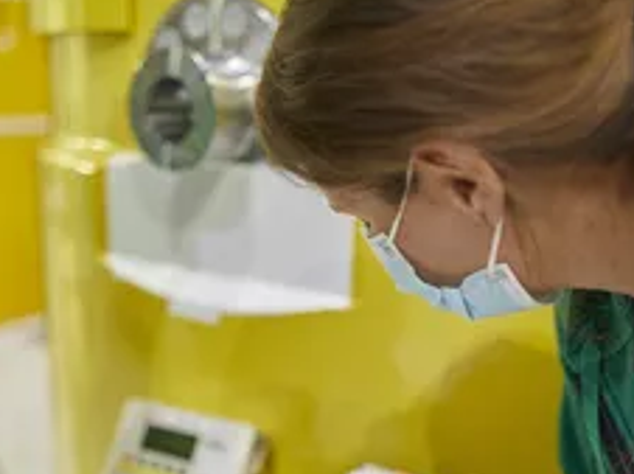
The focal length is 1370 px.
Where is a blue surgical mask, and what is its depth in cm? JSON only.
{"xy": [472, 287], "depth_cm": 94.9}
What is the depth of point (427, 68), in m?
0.836
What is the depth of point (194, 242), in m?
1.308
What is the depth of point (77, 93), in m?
1.360
